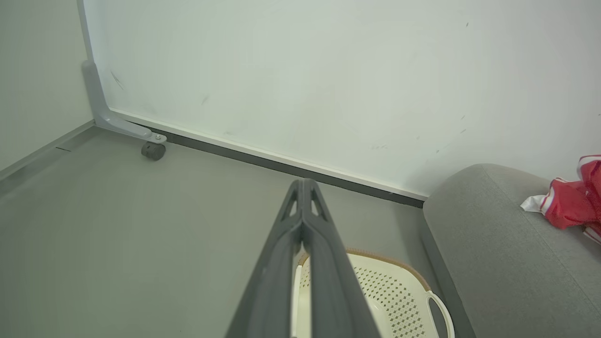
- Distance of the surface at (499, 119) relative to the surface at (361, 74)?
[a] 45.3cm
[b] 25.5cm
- a
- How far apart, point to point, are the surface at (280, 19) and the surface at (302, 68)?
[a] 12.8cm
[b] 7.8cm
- a
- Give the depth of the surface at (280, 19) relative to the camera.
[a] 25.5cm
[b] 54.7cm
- b
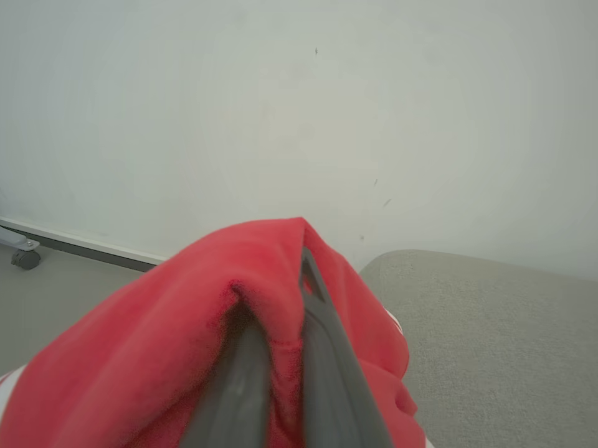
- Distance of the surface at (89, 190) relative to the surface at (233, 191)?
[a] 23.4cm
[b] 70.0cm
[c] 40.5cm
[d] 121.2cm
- c
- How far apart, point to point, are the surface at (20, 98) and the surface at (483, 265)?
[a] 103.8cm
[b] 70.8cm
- a
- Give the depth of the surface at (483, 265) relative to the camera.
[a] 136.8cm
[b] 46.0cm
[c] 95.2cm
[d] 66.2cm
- b
